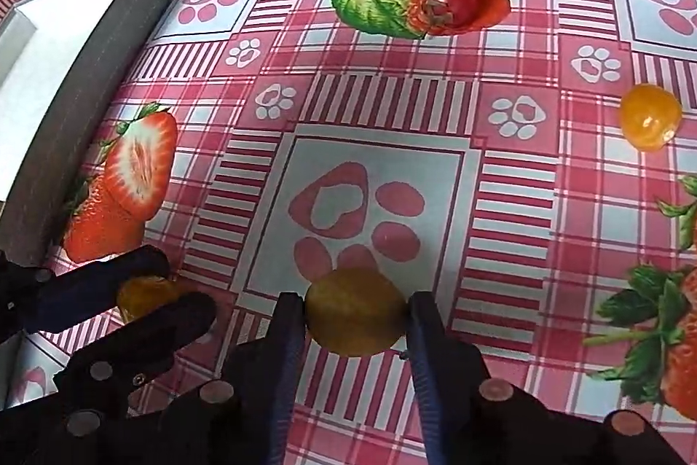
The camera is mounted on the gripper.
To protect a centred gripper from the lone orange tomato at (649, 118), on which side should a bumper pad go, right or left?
Right.
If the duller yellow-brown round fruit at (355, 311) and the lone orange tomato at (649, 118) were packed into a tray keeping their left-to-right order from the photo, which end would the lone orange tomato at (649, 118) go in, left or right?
Right.
